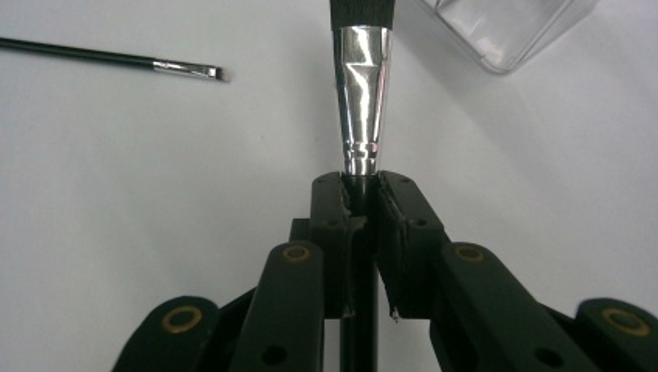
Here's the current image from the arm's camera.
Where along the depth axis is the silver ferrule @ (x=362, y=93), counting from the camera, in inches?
3.6 in.
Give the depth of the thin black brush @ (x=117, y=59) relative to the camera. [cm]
16.1 cm.
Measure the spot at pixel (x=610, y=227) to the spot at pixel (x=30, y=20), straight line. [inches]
11.3 in.
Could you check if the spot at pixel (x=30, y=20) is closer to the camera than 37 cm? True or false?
True.
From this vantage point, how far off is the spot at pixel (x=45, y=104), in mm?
163 mm.
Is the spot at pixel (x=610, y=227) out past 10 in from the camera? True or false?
False.
